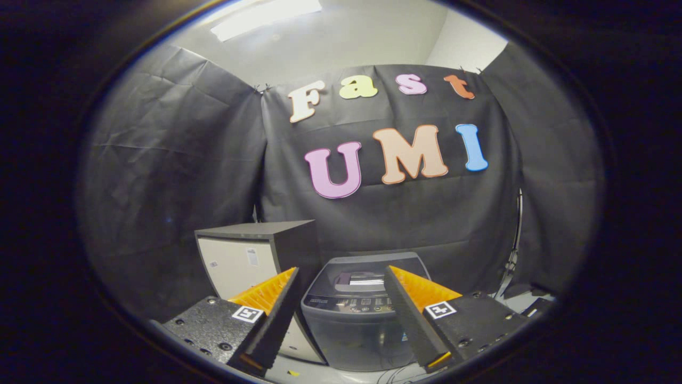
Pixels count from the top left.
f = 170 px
Q1. Work out how far the cabinet near <250, 256> is from the camera's viewpoint. (in mm)
A1. 345

Q2. Measured from the camera, is the washing machine near <349, 314> farther than pixel <421, 240>? Reply YES or NO.
A2. NO.

Q3. Which is the closer of the two, pixel <258, 190> or pixel <482, 233>?
A3. pixel <482, 233>

Q4. Depth estimate for pixel <394, 81>, please. (in mm)
A4. 819

Q5. What's the distance from my viewpoint to pixel <429, 122> in mm?
A5. 774

Q6. Pixel <226, 192> — depth in mm?
A6. 708

Q7. Has pixel <254, 109> got more than 2000 millimetres of space between it and the camera? Reply YES or NO.
A7. NO.

